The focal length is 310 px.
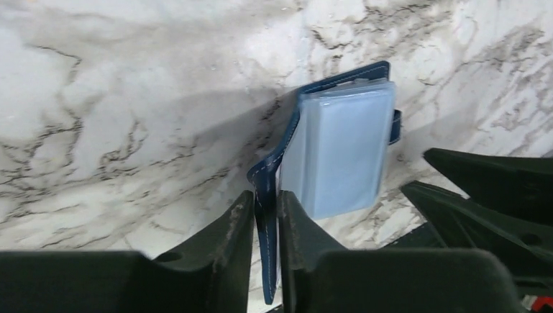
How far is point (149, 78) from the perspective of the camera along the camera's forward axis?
14.6 cm

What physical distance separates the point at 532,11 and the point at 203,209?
336 mm

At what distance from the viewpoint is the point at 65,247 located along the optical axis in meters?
0.165

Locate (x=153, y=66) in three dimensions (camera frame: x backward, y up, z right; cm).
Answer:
(-14.4, 4.1, -5.7)

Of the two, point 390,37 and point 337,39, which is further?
point 390,37

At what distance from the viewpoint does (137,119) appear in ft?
0.499

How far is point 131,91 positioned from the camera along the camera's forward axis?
0.145 m

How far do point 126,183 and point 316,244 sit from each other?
0.400ft

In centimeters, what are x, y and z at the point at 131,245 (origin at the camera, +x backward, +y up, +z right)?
(-18.4, -5.3, -8.5)

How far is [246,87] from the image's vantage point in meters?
0.173

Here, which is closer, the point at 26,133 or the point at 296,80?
the point at 26,133

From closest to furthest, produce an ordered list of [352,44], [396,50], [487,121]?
[352,44], [396,50], [487,121]

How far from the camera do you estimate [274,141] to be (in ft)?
0.657

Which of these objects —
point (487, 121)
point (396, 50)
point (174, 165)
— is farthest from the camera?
point (487, 121)

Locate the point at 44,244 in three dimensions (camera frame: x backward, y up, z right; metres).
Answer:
(-0.157, -0.044, -0.117)

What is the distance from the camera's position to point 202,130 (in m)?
0.172

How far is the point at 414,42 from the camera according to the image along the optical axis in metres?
0.221

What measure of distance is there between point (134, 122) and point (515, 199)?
25.4cm

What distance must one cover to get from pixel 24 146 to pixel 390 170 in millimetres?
262

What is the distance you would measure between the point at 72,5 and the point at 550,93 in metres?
0.506

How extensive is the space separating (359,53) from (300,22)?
0.052 meters

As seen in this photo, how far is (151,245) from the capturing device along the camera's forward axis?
7.52 inches
